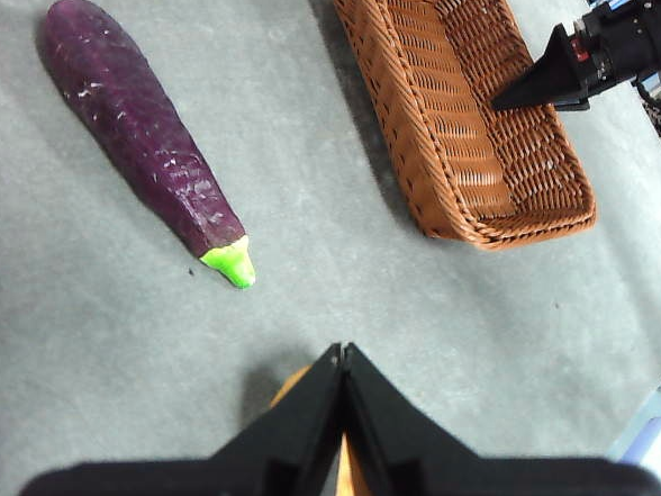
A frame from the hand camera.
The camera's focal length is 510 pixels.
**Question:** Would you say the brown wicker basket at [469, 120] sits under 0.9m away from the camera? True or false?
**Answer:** true

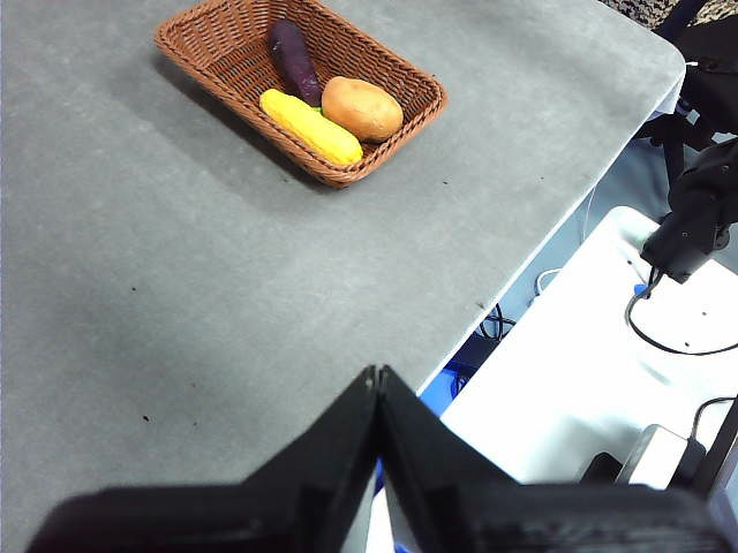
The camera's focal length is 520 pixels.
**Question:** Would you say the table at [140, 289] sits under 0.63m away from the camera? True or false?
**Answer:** true

